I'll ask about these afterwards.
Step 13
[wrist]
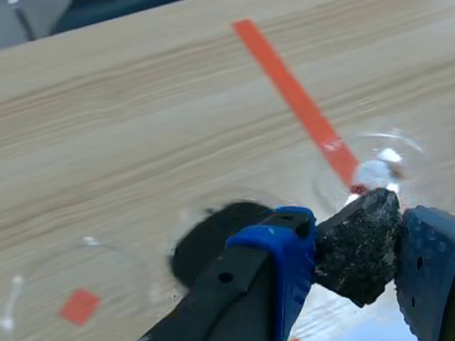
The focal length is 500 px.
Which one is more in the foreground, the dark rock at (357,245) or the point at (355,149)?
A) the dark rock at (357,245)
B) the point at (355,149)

A

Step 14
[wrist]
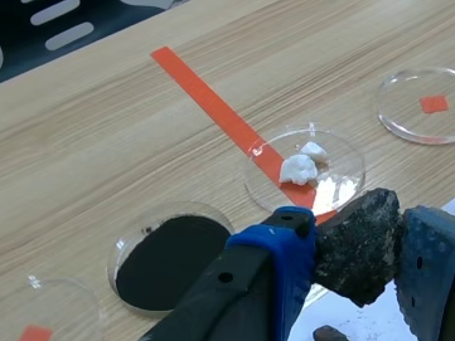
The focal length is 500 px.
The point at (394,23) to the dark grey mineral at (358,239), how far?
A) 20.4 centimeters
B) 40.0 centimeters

B

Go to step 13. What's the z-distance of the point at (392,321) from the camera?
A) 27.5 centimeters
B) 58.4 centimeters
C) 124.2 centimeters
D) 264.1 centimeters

A

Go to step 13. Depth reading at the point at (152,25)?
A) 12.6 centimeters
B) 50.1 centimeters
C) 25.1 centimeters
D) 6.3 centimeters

B

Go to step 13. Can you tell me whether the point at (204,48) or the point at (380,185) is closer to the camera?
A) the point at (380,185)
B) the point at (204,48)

A

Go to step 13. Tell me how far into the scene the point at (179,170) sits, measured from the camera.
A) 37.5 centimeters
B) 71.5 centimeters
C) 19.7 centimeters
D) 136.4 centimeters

A

